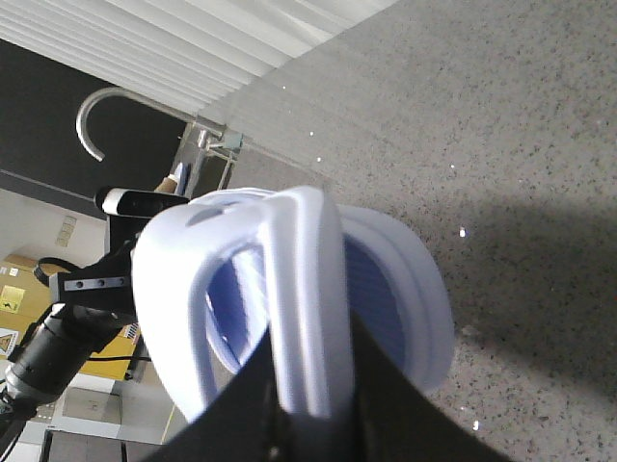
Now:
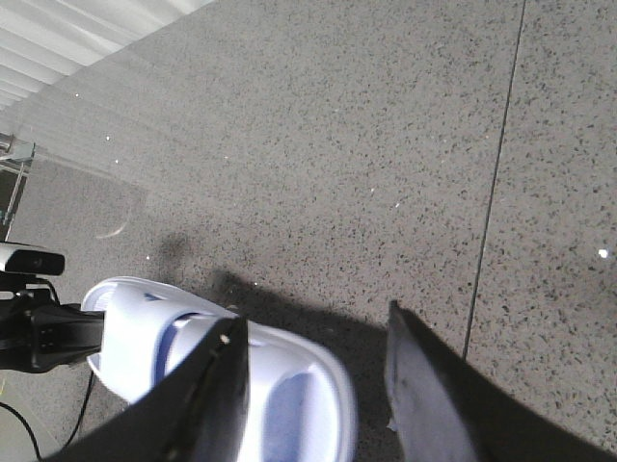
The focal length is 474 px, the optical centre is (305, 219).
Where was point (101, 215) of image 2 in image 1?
hidden
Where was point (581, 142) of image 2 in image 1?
out of view
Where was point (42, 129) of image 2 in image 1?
[250, 120]
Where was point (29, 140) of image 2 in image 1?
[238, 129]
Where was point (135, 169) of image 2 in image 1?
[337, 169]
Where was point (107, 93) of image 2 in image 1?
[314, 86]
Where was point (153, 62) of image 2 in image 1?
[366, 50]
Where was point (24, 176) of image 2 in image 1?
[232, 163]
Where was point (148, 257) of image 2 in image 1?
hidden
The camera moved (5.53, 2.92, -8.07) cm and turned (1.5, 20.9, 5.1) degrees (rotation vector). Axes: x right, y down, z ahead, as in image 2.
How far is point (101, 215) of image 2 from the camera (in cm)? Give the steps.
Same point in image 1: hidden, so can't triangulate
Depth ≈ 74.2 cm
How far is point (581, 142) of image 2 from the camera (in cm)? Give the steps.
Same point in image 1: out of view, so can't triangulate
Depth ≈ 27.1 cm
